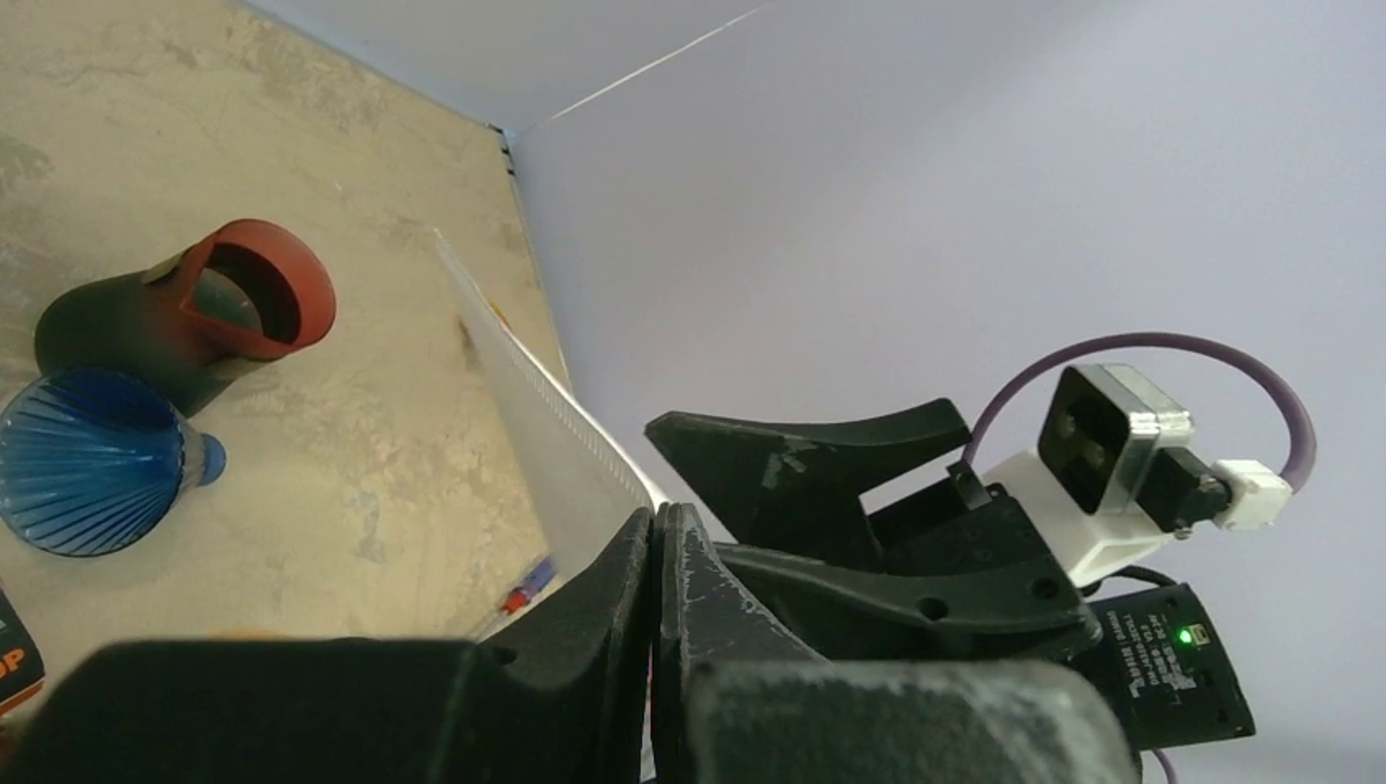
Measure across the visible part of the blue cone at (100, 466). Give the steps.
True size ~ 9.1 cm
Endpoints: (34, 383), (149, 529)
Size in the image = sqrt((149 - 34)**2 + (529 - 383)**2) = 186 px
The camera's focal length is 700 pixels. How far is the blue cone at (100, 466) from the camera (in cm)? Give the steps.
Depth = focal length * true size / size in the image = 700 * 9.1 / 186 = 34.2 cm
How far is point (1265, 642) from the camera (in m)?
0.660
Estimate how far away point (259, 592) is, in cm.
44.2
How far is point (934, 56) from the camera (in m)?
0.763
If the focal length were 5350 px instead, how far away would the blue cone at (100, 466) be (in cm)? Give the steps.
Depth = focal length * true size / size in the image = 5350 * 9.1 / 186 = 261.7 cm
